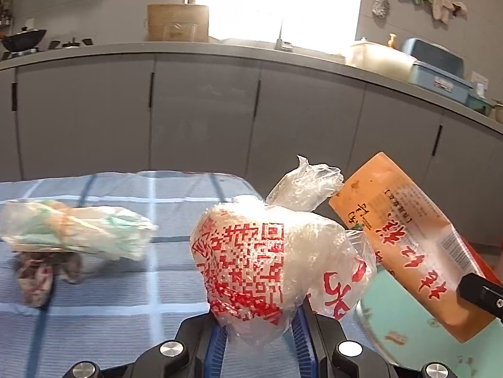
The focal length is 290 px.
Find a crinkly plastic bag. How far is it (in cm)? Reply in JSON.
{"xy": [261, 256], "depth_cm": 10.2}
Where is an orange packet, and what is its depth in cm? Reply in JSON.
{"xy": [414, 241], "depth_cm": 18.9}
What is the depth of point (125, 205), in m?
0.38
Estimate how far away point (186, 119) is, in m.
1.12
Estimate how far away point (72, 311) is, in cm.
20.7
